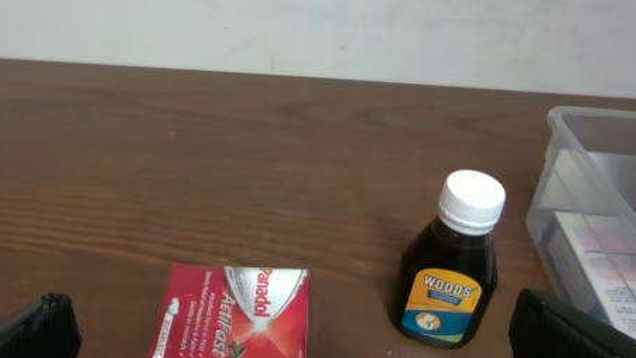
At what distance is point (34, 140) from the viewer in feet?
1.46

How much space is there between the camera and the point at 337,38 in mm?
587

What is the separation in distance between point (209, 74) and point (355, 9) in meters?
0.21

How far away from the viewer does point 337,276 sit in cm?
33.3

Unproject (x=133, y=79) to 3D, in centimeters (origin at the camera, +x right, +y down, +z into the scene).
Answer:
(-24.0, -12.8, 57.3)

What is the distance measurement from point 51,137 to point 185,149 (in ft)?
0.47

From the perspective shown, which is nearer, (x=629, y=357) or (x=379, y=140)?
(x=629, y=357)

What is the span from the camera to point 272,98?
1.829 feet

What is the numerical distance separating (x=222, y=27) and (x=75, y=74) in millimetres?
206

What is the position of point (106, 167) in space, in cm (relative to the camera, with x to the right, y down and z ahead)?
(-19.9, -1.0, 41.8)

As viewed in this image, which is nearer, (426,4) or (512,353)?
(512,353)

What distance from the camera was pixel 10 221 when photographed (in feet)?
1.14

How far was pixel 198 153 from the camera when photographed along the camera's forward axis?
44.7cm

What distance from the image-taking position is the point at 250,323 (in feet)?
0.84

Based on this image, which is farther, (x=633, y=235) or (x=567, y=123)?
(x=567, y=123)

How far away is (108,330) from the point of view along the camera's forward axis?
281 mm

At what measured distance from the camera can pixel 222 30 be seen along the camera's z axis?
582mm

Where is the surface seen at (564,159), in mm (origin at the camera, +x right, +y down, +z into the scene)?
(175, -15, 338)

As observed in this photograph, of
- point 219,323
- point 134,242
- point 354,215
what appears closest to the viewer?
point 219,323

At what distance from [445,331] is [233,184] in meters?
0.21

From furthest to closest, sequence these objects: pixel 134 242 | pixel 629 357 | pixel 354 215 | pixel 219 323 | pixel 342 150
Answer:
pixel 342 150, pixel 354 215, pixel 134 242, pixel 219 323, pixel 629 357

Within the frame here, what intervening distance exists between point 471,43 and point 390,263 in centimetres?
36.4

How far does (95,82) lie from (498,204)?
511 mm
